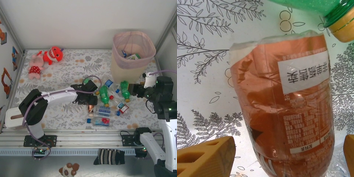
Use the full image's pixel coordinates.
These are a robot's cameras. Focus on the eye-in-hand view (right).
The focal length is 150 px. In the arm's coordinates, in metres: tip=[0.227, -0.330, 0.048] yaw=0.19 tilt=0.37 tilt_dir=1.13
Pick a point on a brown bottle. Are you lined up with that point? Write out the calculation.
Brown bottle: pixel (288, 110)
Where the gripper would land: (289, 142)
Error right in the picture ≈ -0.006 m
Error up in the picture ≈ 0.030 m
Picture right, in the arm's axes = (cos(yaw), sin(yaw)) = (cos(0.19), sin(0.19)) = (0.982, 0.189)
Picture up, in the arm's axes = (-sin(yaw), cos(yaw)) = (-0.189, 0.982)
Move = error right * picture right + error up * picture up = -0.006 * (0.982, 0.189) + 0.030 * (-0.189, 0.982) = (-0.012, 0.028) m
New position = tip + move = (0.227, -0.330) + (-0.012, 0.028) = (0.215, -0.302) m
Length of the move = sqrt((-0.012)^2 + 0.028^2) = 0.030 m
Lined up (within 0.02 m)? 0.030 >= 0.02, so no
